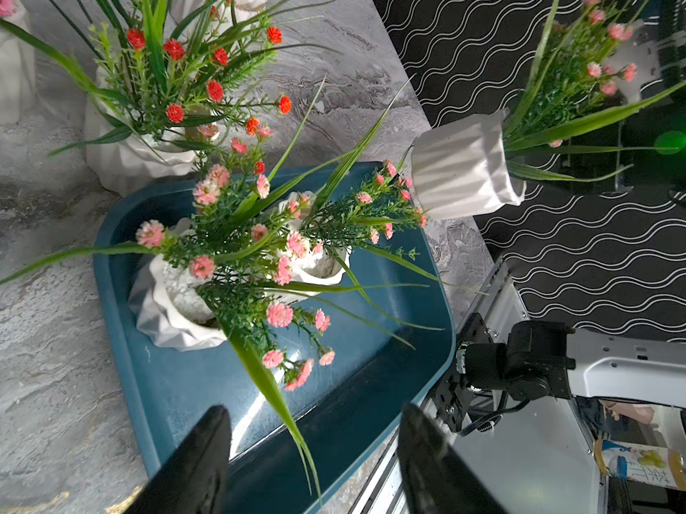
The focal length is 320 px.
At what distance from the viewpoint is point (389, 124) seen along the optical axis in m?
0.56

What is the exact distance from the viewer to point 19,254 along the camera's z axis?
0.20 meters

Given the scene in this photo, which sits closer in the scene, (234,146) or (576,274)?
(234,146)

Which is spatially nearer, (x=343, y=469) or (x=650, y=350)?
(x=343, y=469)

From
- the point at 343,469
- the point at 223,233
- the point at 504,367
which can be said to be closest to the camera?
the point at 223,233

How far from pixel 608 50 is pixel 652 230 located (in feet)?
1.56

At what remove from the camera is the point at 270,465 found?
278 mm

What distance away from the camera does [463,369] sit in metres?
0.51

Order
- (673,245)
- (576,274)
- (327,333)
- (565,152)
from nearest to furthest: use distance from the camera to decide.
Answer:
1. (565,152)
2. (327,333)
3. (673,245)
4. (576,274)

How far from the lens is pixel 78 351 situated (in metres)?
0.21

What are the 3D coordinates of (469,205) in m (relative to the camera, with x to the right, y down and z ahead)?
(0.123, -0.049, 0.325)

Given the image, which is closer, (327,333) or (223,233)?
(223,233)

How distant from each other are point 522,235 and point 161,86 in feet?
2.33

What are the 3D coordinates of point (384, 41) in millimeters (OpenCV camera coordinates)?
(79, -398, 620)

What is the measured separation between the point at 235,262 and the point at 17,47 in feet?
0.62

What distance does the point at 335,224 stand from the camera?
239 mm

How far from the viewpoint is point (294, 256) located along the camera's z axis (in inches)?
6.34

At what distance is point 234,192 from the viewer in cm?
14.8

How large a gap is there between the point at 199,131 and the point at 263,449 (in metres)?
0.26

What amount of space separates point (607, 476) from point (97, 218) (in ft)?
3.83

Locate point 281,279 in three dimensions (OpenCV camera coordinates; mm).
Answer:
(-31, 10, 155)

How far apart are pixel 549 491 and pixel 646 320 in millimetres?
343

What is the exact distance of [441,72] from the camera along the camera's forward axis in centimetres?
65.8
